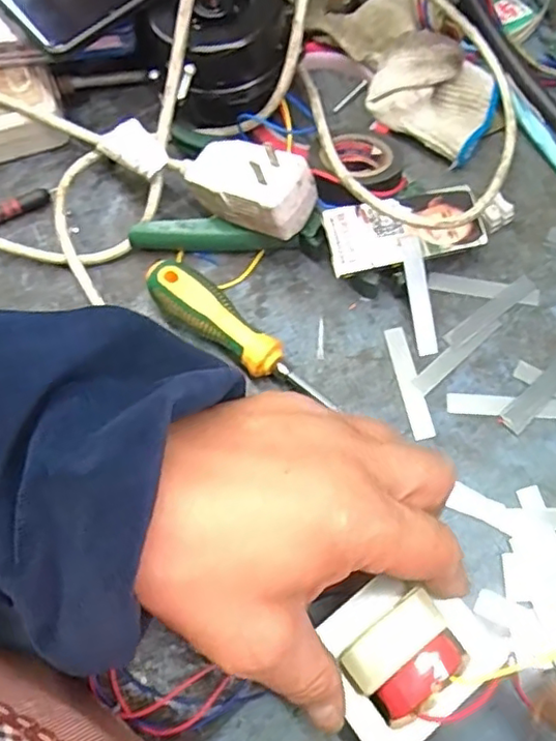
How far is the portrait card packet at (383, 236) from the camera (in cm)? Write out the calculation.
Edges: (330, 256), (483, 223)
True span ≈ 8.8 cm
Apparent span = √((483 - 330)² + (256 - 223)²) = 157 px
Focal length ≈ 640 px
Distance from the camera = focal length × true span / apparent span = 640 × 8.8 / 157 = 35.9 cm
